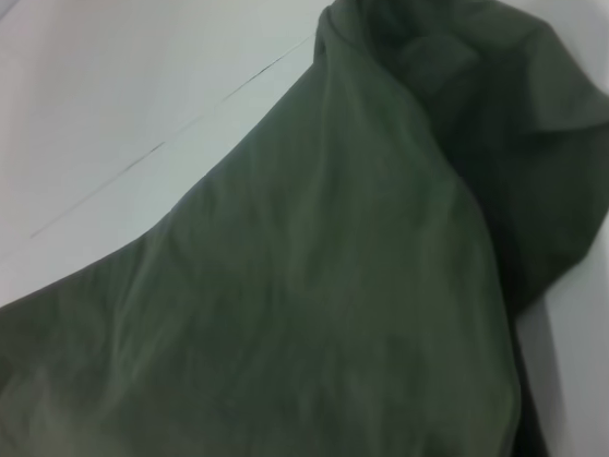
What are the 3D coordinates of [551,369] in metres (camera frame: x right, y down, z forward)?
(0.080, 0.046, 0.215)

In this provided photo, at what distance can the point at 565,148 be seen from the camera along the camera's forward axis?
240 millimetres

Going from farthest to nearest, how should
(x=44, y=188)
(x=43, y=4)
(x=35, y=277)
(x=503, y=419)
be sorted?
(x=43, y=4) → (x=44, y=188) → (x=35, y=277) → (x=503, y=419)

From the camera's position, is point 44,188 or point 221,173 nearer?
point 221,173

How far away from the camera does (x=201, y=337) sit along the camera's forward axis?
350mm

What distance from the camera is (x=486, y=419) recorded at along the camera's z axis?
21.5cm

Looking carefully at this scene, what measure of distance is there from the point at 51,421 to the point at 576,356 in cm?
33.2

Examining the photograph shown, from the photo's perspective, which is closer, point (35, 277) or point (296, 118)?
point (296, 118)

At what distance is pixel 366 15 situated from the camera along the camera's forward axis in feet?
0.853

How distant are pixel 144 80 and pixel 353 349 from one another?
1.272 feet

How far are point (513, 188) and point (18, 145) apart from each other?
2.141 feet

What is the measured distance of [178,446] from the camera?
32.1 cm

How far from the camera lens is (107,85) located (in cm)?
63.5

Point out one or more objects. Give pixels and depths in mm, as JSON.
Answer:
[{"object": "bunched sleeve", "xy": [530, 129], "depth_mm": 250}]

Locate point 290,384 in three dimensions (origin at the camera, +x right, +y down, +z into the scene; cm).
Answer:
(-0.6, 6.8, 28.6)

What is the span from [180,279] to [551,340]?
0.230 m

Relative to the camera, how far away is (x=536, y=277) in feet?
0.759

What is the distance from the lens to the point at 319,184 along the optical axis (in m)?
0.322
